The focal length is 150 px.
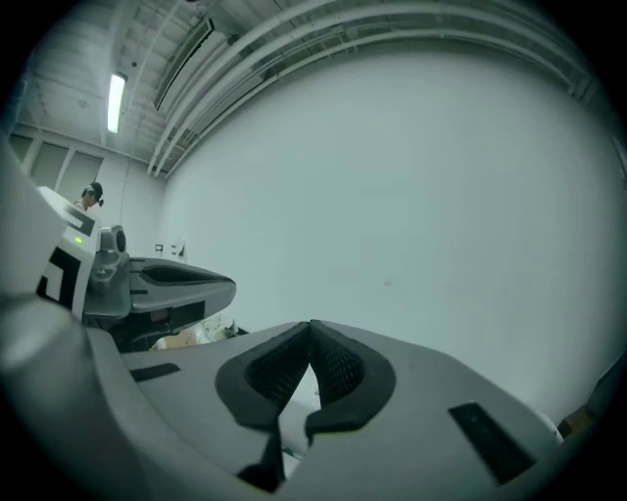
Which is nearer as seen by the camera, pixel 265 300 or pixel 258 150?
pixel 265 300

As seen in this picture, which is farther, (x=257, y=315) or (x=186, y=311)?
(x=257, y=315)

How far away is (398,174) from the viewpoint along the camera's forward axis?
1.411 ft

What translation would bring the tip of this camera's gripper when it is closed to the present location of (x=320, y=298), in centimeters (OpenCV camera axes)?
(2.9, 12.5, 40.3)

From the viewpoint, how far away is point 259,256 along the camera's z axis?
2.129 feet

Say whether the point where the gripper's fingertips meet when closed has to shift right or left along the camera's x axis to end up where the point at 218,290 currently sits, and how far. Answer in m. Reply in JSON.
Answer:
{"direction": "left", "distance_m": 0.074}

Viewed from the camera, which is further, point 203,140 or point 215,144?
point 203,140

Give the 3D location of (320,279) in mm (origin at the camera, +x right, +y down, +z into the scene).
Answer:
(22, 108, 517)

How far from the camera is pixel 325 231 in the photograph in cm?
52.5

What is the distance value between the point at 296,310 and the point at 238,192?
28.00 inches

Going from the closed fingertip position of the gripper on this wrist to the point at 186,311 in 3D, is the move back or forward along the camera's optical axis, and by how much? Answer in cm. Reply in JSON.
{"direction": "back", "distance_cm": 2.3}

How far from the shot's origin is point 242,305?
2.220ft

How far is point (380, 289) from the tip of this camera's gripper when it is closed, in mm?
395

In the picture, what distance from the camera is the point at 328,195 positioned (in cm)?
53.1

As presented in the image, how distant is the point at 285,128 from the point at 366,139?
0.465 meters

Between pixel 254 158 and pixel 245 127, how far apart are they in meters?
0.412

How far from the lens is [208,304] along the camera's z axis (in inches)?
3.95

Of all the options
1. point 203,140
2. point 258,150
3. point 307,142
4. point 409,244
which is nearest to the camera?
point 409,244

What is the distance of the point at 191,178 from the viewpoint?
1.187 m

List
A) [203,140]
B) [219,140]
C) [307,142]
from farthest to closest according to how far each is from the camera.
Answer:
[203,140], [219,140], [307,142]

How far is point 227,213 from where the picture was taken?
31.11 inches

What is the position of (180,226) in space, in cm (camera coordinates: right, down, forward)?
(-132.8, -22.5, 116.3)

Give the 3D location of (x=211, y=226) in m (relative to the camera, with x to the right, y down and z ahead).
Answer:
(-0.693, -0.152, 0.867)

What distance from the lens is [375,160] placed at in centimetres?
46.4

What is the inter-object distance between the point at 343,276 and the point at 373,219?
213mm

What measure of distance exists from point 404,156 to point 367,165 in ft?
0.445

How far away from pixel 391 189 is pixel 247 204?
26.41 inches
